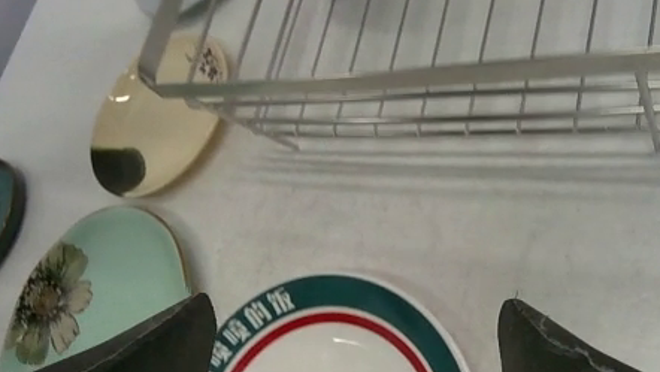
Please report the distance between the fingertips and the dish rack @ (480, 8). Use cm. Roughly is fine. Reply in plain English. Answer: Straight-line range from the fingertips to the dish rack @ (480, 8): 30 cm.
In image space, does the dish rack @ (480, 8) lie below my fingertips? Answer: No.
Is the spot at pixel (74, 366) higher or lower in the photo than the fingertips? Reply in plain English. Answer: The spot at pixel (74, 366) is lower in the photo.
